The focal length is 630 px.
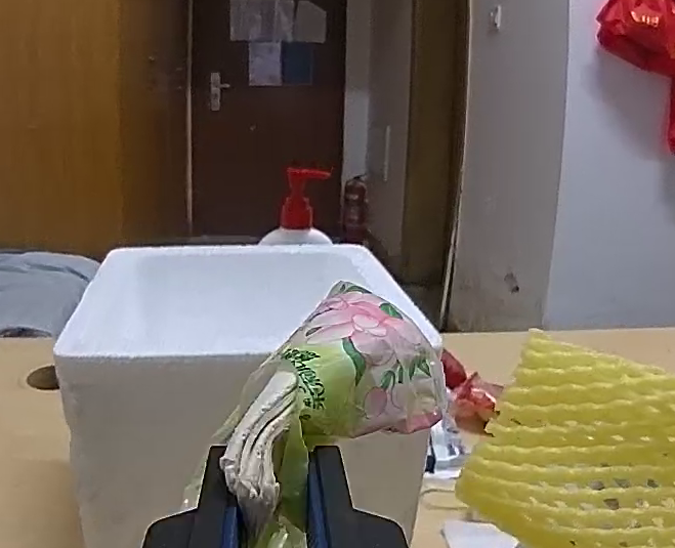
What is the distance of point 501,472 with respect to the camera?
197mm

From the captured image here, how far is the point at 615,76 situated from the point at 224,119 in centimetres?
292.6

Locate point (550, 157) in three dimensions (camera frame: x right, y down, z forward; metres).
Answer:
(0.659, -0.359, 1.843)

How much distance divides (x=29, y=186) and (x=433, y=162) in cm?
211.8

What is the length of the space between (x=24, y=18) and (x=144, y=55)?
60.6cm

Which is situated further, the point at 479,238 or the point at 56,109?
the point at 479,238

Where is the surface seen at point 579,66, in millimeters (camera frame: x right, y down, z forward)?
(720, -611, 1695)

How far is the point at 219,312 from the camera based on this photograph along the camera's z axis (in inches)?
16.51

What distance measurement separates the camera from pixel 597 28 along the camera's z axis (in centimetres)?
166.9

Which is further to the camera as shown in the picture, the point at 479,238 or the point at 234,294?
the point at 479,238

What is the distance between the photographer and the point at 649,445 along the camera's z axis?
7.07 inches

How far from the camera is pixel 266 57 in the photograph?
406.2 cm

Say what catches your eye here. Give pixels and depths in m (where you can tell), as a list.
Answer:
- yellow net [605, 492]
- white foam box [155, 399]: 0.259 m

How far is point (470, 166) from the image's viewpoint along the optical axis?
2.501 meters

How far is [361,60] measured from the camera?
4156 mm

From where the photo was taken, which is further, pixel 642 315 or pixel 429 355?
pixel 642 315

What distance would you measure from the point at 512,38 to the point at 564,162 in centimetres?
55.7

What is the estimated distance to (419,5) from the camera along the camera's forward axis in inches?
119.53
